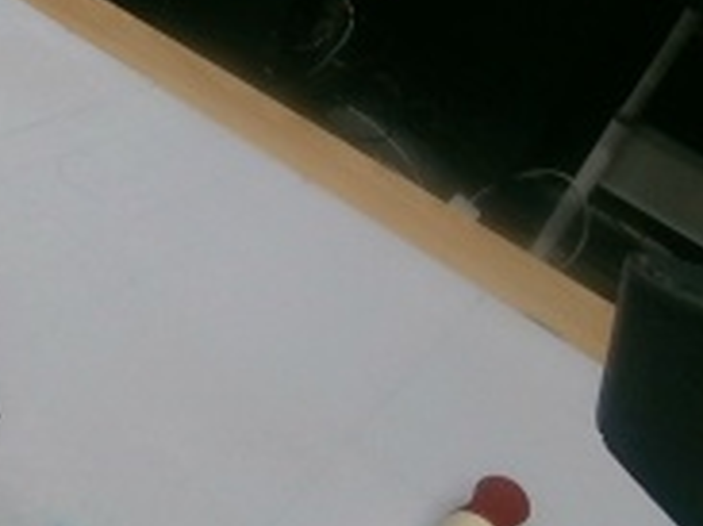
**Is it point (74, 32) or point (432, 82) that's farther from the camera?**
Point (432, 82).

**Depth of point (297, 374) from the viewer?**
36.2 centimetres.

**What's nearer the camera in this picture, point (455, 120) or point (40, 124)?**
Point (40, 124).

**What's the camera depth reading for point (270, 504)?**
30.2 centimetres.

